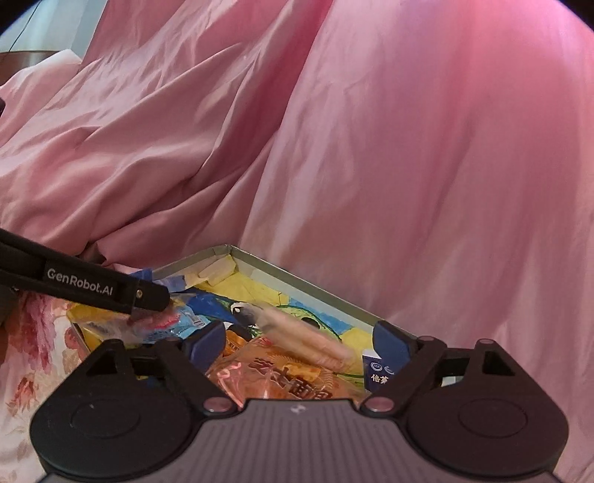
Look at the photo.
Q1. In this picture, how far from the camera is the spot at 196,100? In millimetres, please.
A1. ~346 mm

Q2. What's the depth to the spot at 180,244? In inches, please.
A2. ~13.4 in

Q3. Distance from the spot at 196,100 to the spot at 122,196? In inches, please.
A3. ~7.4 in

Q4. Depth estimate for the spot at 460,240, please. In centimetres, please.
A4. ~28.1 cm

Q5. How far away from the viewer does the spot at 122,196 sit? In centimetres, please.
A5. ~27.2 cm

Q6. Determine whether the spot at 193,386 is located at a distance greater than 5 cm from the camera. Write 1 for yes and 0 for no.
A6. 1

